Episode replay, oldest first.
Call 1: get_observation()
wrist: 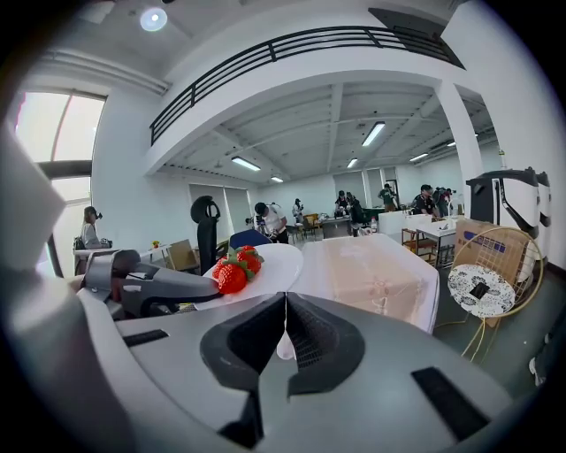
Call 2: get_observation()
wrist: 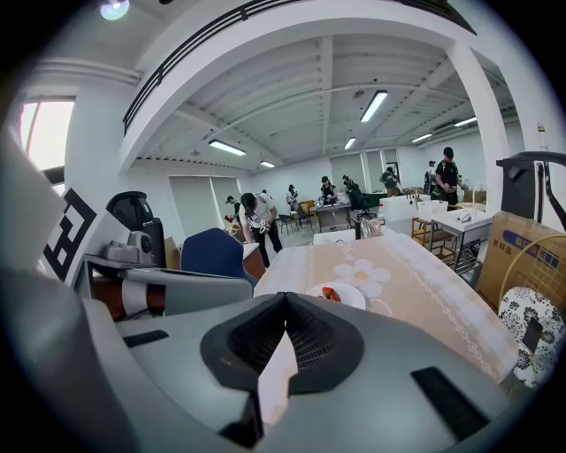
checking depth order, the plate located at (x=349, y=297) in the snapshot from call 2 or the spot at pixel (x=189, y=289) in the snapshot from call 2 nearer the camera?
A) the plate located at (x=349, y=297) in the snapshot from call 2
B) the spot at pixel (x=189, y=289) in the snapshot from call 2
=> B) the spot at pixel (x=189, y=289) in the snapshot from call 2
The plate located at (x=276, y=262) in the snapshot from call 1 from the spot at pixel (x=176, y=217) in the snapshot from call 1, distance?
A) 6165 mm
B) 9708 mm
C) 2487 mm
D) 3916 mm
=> D) 3916 mm
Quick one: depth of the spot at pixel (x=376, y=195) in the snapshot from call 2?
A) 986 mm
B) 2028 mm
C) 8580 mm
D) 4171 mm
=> D) 4171 mm
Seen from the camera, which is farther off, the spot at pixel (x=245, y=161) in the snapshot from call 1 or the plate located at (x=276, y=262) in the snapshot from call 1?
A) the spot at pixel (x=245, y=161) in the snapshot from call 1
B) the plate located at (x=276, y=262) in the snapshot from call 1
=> A) the spot at pixel (x=245, y=161) in the snapshot from call 1
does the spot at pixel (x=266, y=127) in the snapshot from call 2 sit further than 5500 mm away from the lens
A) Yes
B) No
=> B) No
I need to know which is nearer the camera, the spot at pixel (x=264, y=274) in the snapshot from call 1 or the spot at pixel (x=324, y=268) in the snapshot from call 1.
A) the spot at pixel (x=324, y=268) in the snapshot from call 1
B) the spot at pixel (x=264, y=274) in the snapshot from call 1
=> B) the spot at pixel (x=264, y=274) in the snapshot from call 1
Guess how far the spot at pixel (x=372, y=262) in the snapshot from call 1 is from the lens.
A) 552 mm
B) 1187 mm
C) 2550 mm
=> A) 552 mm
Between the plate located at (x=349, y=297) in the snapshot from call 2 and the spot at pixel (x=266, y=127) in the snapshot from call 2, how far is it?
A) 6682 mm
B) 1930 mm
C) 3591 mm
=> C) 3591 mm
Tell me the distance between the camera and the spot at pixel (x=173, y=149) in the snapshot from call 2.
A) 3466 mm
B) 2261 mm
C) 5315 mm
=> B) 2261 mm
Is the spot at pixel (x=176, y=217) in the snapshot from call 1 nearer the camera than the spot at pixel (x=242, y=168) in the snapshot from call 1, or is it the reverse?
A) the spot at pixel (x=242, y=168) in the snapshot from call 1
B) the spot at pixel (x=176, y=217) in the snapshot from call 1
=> B) the spot at pixel (x=176, y=217) in the snapshot from call 1
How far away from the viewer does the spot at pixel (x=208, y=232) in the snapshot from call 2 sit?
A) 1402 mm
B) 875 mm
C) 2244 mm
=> B) 875 mm
